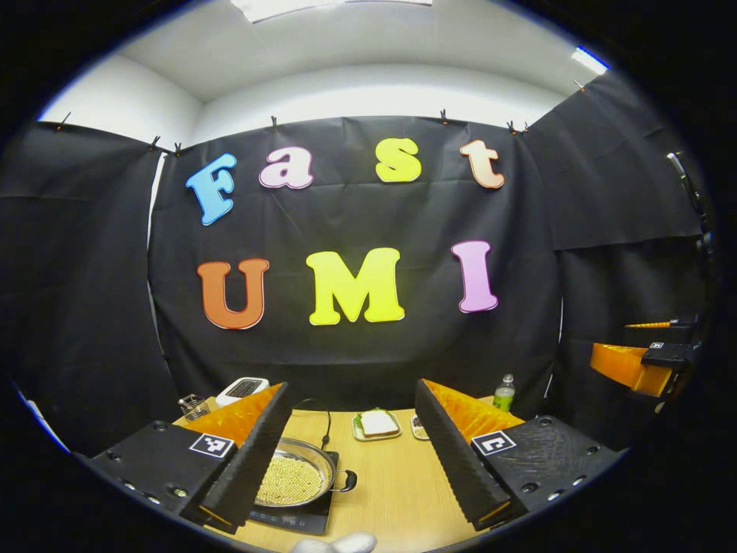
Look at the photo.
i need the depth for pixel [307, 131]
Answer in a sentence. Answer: From the lens, pixel [307, 131] is about 84.7 cm away.
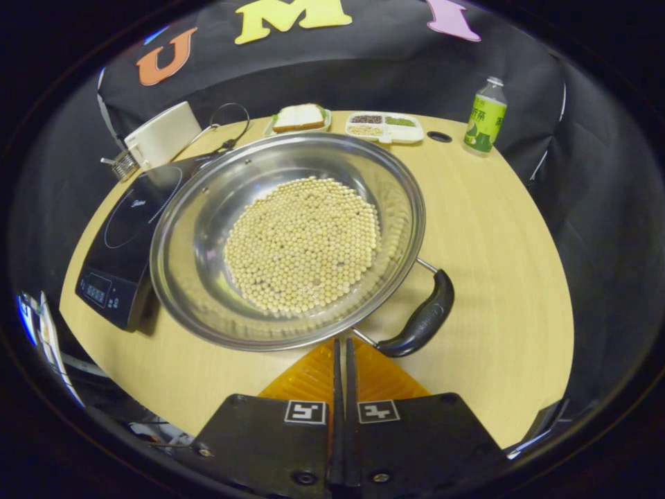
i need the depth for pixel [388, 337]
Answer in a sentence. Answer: From the lens, pixel [388, 337] is about 18.3 cm away.
